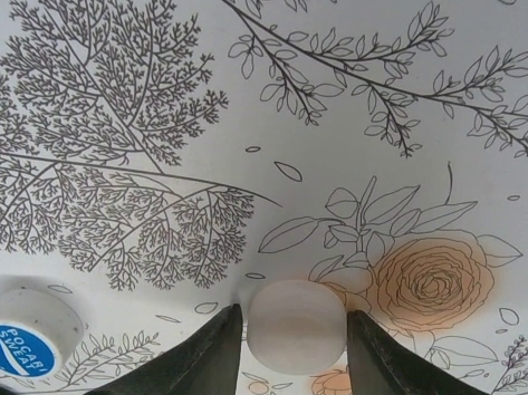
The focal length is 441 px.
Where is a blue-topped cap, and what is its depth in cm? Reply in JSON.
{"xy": [26, 335], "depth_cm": 13.9}
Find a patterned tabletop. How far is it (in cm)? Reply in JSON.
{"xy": [518, 129], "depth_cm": 11.1}
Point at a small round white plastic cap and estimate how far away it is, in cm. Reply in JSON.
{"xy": [295, 323], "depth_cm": 13.8}
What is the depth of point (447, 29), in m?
0.099
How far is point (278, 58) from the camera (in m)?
0.103
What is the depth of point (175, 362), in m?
0.095
